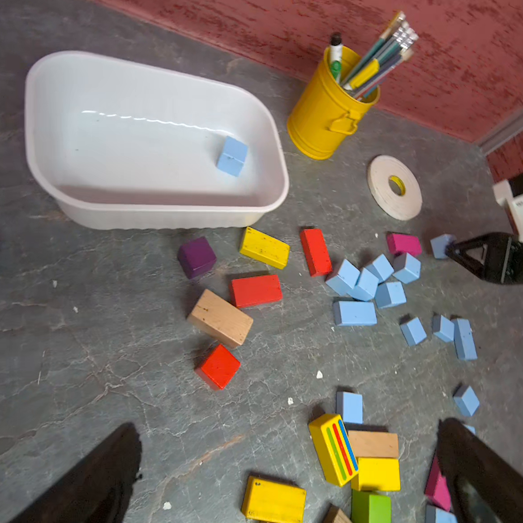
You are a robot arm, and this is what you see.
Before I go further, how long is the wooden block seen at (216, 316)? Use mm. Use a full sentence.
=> Along its longest axis, the wooden block seen at (216, 316) measures 58 millimetres.
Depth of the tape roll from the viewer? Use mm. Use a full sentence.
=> The depth of the tape roll is 551 millimetres.
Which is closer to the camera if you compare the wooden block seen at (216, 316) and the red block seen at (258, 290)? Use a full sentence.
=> Comparing how far the wooden block seen at (216, 316) and the red block seen at (258, 290) are from the camera, the nearer is the wooden block.
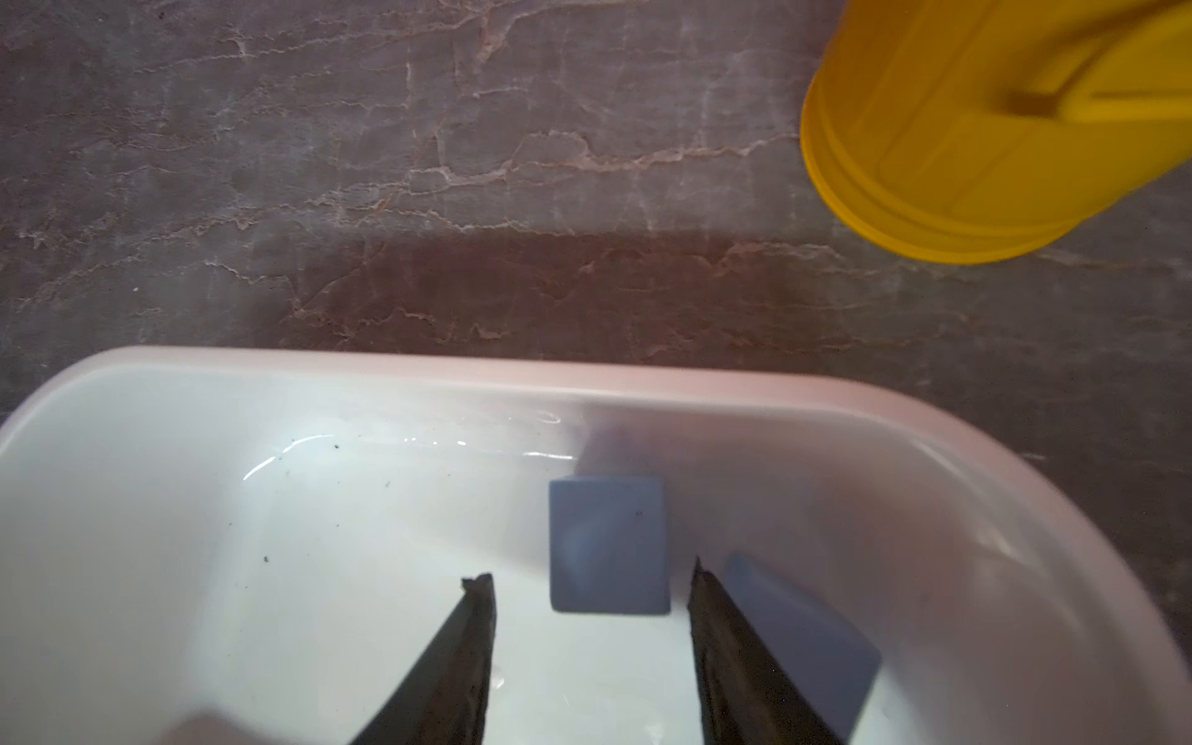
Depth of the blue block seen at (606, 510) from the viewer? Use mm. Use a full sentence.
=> The depth of the blue block seen at (606, 510) is 105 millimetres.
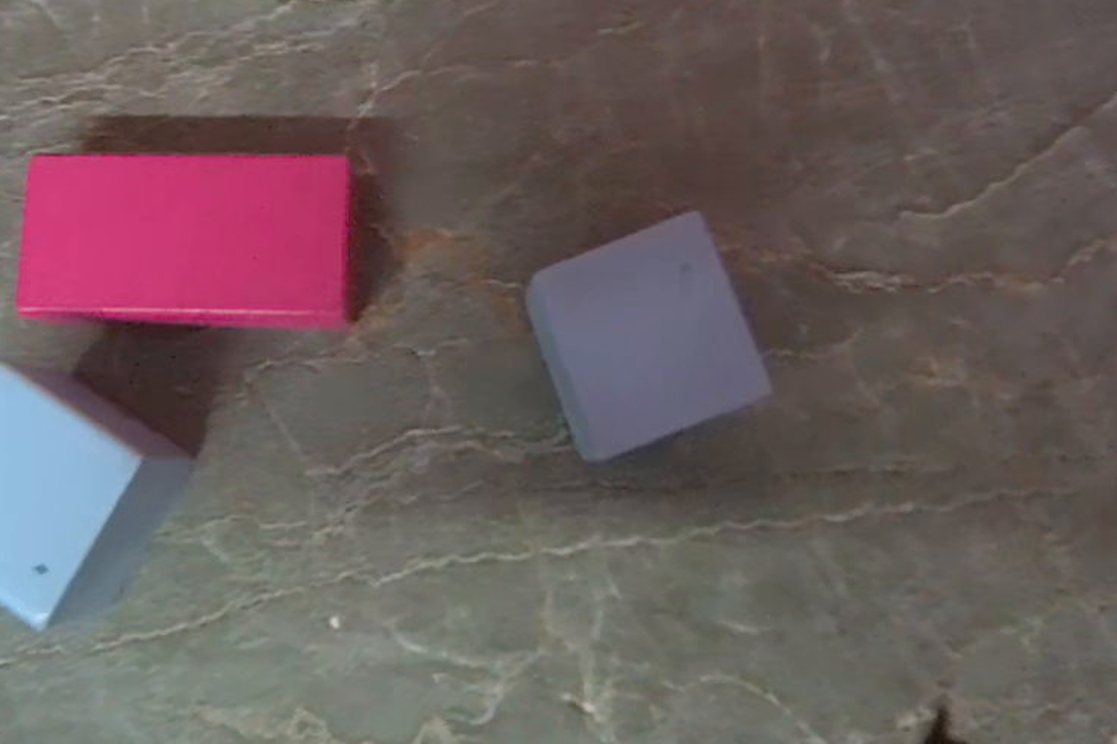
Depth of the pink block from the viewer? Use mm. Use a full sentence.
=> The depth of the pink block is 185 millimetres.
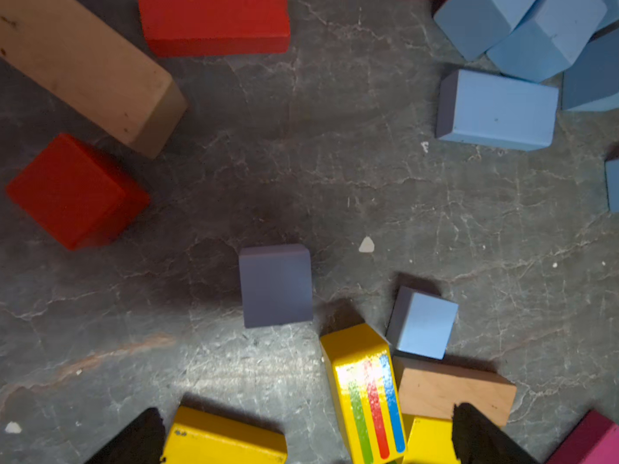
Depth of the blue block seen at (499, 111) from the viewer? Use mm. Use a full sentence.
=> The depth of the blue block seen at (499, 111) is 149 millimetres.
